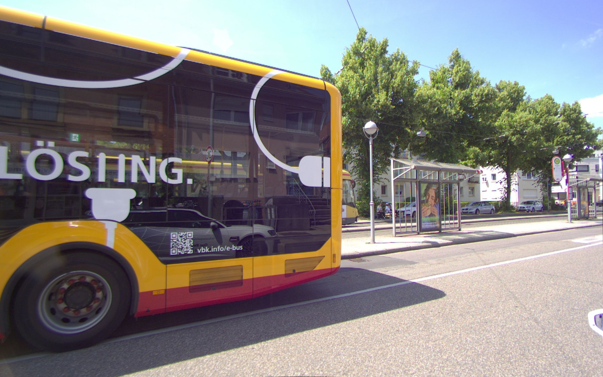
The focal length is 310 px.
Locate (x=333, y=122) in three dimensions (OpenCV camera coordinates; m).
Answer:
(0.44, -0.97, 4.61)

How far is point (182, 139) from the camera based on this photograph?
5.46 m

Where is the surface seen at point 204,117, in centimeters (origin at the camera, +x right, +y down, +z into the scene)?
(-127, -89, 394)

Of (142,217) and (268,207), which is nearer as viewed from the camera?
(142,217)

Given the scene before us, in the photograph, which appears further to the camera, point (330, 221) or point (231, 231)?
point (330, 221)

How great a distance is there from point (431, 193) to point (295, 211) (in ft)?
31.5

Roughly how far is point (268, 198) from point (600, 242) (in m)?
11.0

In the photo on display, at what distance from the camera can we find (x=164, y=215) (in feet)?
11.4

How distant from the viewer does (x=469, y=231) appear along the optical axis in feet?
39.4

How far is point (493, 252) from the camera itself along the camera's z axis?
26.2 ft

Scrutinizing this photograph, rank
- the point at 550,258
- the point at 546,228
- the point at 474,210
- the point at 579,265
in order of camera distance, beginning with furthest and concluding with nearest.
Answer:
1. the point at 474,210
2. the point at 546,228
3. the point at 550,258
4. the point at 579,265

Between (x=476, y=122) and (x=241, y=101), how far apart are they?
30773 millimetres

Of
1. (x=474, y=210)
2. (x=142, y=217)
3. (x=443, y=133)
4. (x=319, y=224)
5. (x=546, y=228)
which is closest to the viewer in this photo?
(x=142, y=217)

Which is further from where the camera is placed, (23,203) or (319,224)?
(319,224)

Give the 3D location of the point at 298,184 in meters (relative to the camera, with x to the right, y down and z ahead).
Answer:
(-0.08, -0.09, 4.40)

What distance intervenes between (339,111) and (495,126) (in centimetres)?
2862

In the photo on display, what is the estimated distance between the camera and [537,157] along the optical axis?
39.8 m

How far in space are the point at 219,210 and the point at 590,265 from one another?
301 inches

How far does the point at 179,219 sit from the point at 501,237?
11389mm

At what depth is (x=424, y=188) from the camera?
39.9 feet

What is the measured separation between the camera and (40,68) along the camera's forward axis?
9.47 feet

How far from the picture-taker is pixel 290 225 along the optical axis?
4123 mm

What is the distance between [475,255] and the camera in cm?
759
